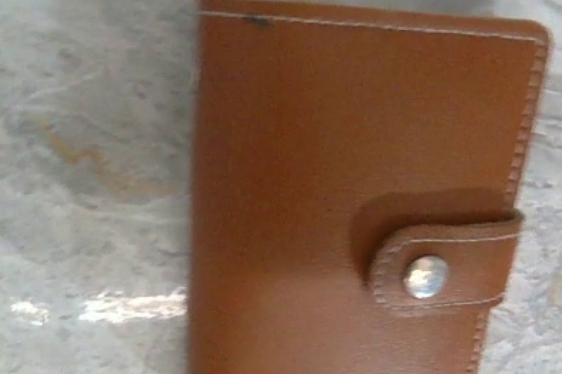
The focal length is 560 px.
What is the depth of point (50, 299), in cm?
13.6
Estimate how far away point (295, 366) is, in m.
0.127
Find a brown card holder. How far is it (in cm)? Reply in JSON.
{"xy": [363, 134], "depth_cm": 11.0}
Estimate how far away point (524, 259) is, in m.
0.156
